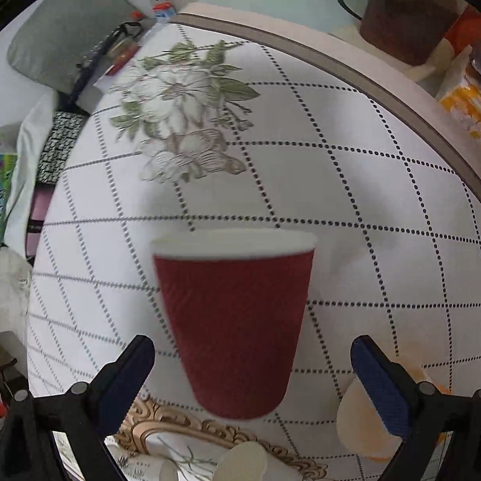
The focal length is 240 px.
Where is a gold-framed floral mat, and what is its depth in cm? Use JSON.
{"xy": [171, 428], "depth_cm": 20.3}
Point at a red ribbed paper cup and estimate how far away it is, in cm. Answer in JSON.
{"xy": [234, 326], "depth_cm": 9.9}
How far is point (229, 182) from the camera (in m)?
0.168
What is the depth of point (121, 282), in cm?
18.9
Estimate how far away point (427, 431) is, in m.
0.046
